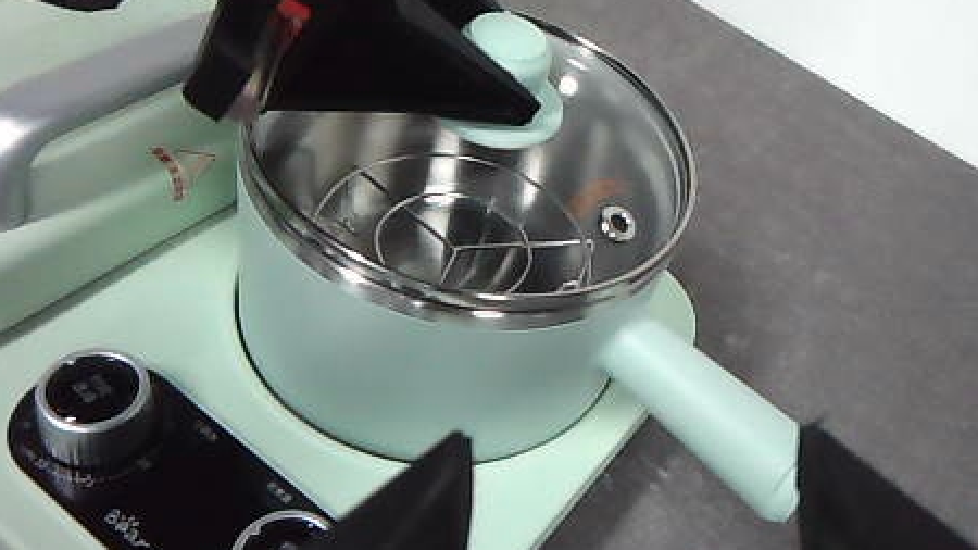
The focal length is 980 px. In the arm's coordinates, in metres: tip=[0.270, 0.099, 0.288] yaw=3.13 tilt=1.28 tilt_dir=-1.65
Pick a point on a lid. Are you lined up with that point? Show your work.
Lid: at (433, 218)
Where the gripper would land if it went straight down: below the picture
Gap right in the picture ≈ -0.044 m
Gap up in the picture ≈ 0.226 m
Picture right, in the arm's axes = (cos(yaw), sin(yaw)) = (cos(3.13), sin(3.13)) = (-1.000, 0.012)
Picture up, in the arm's axes = (-sin(yaw), cos(yaw)) = (-0.012, -1.000)
Move = gap right × picture right + gap up × picture up = -0.044 × (-1.000, 0.012) + 0.226 × (-0.012, -1.000) = (0.041, -0.227) m
Goal = tip + move = (0.270, 0.099) + (0.041, -0.227) = (0.311, -0.128) m
Distance to move = √(0.041² + (-0.227)²) = 0.231 m
Lined up (within 0.02 m)? 0.231 ≥ 0.02, so no
